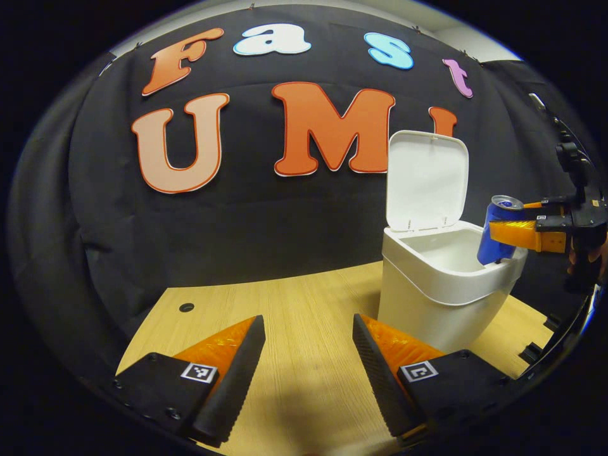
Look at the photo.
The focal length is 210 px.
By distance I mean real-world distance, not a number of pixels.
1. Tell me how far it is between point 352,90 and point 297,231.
Straight line: 0.515 meters.
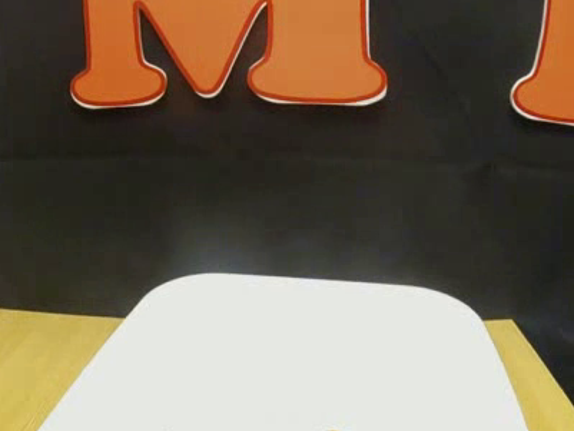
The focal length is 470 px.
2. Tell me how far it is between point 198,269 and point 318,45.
Straight line: 0.363 meters.
